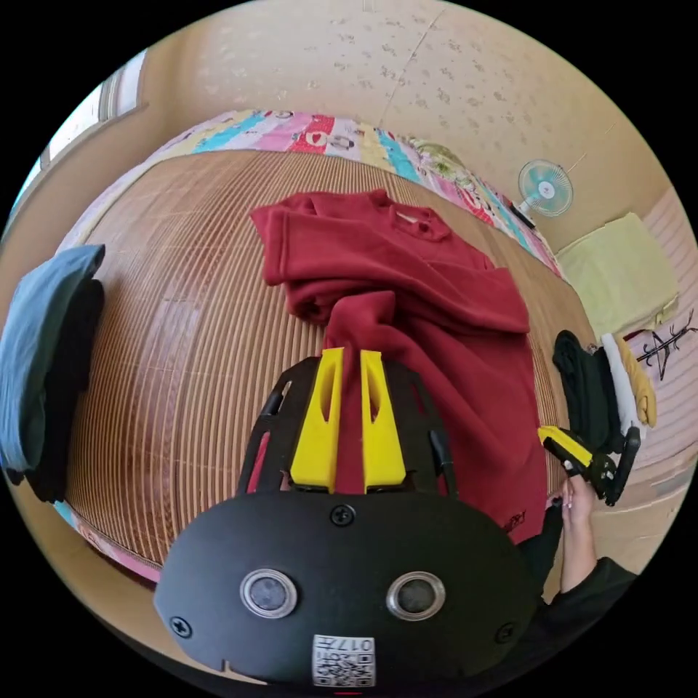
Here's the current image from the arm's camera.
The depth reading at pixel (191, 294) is 20.1cm.
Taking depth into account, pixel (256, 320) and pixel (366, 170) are 52.5cm apart.
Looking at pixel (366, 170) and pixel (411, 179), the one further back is pixel (411, 179).
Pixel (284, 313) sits 22.4cm from the camera.
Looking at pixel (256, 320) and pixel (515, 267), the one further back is pixel (515, 267).
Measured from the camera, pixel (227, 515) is 4.2cm away.
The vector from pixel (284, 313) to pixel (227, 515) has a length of 20.8cm.
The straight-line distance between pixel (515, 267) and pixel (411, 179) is 43.0cm.
